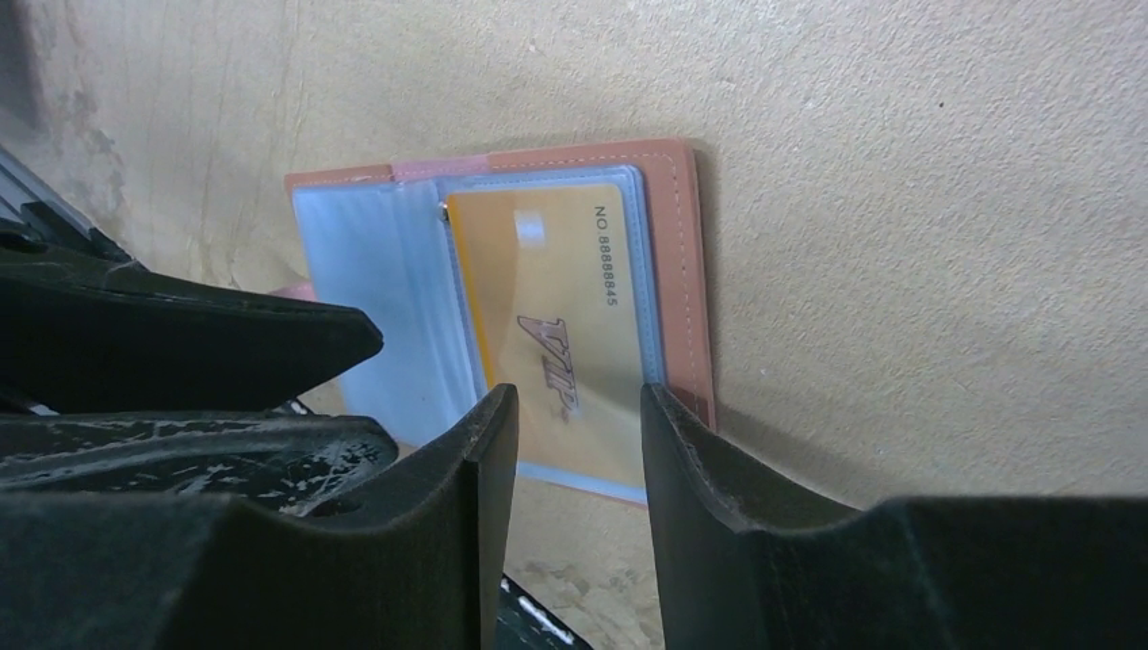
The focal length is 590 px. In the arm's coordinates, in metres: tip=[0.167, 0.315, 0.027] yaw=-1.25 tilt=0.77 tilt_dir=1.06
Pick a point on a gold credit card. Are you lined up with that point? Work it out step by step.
Gold credit card: at (539, 237)
Where the gripper would land if lowered vertically: (604, 377)
Error right in the picture ~ -0.018 m
Error up in the picture ~ 0.037 m
Picture right, in the arm's axes = (cos(yaw), sin(yaw)) = (cos(-1.25), sin(-1.25)) = (0.315, -0.949)
Picture up, in the arm's axes = (-sin(yaw), cos(yaw)) = (0.949, 0.315)
Move = error right * picture right + error up * picture up = -0.018 * (0.315, -0.949) + 0.037 * (0.949, 0.315) = (0.029, 0.029) m
Goal = tip + move = (0.167, 0.315) + (0.029, 0.029) = (0.196, 0.344) m
Distance to move = sqrt(0.029**2 + 0.029**2) = 0.041 m
Lined up (within 0.02 m)? 0.041 >= 0.02, so no
